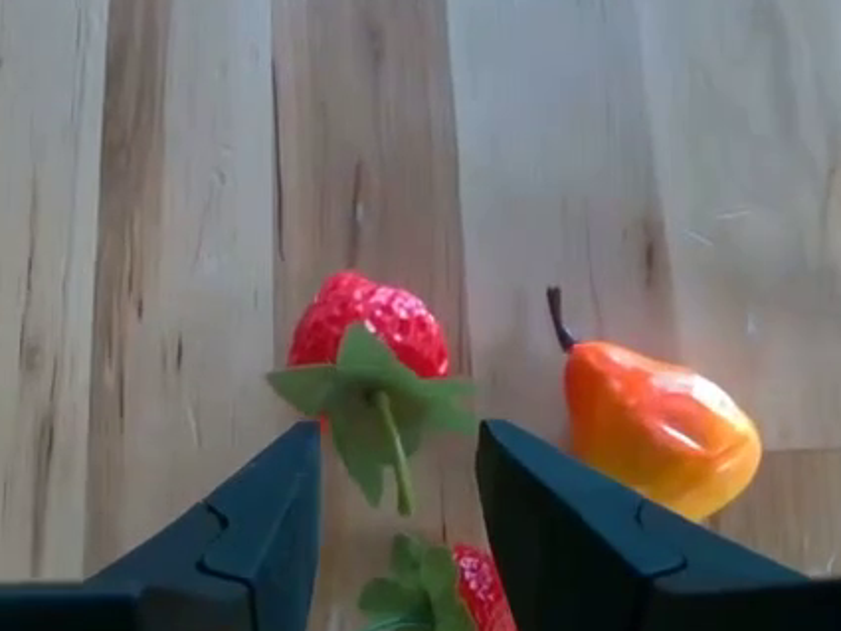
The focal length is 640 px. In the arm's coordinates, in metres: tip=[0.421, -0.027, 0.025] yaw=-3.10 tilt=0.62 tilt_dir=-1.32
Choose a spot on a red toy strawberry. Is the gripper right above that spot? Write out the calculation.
Red toy strawberry: pixel (365, 380)
Spot straight below the gripper: (412, 442)
Offset right in the image ≈ -0.008 m
Offset up in the image ≈ 0.009 m
Image right, in the arm's axes = (cos(yaw), sin(yaw)) = (cos(-3.10), sin(-3.10)) = (-0.999, -0.042)
Image up, in the arm's axes = (-sin(yaw), cos(yaw)) = (0.042, -0.999)
Move = offset right * image right + offset up * image up = -0.008 * (-0.999, -0.042) + 0.009 * (0.042, -0.999) = (0.008, -0.009) m
Goal = tip + move = (0.421, -0.027) + (0.008, -0.009) = (0.429, -0.036) m
Distance to move = sqrt(0.008^2 + (-0.009)^2) = 0.012 m
Lined up (within 0.02 m)? 0.012 < 0.02, so yes
